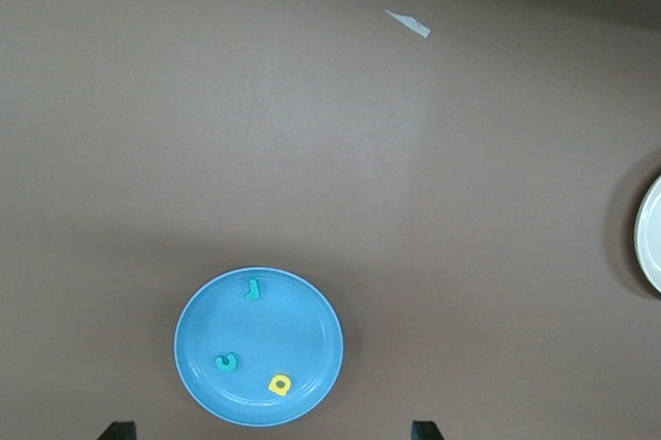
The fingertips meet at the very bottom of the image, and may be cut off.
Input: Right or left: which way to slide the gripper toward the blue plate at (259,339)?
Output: left
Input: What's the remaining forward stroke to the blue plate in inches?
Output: 15.7
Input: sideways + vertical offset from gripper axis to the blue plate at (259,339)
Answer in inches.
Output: 1.8 to the left and 3.0 down
